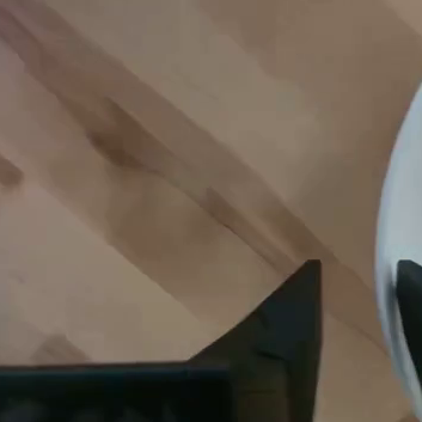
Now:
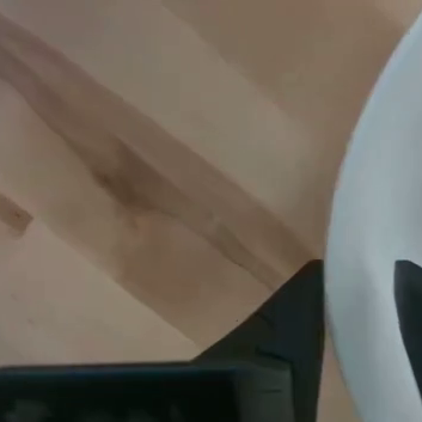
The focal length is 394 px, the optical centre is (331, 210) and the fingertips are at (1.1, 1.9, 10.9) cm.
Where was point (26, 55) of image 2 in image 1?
[29, 20]
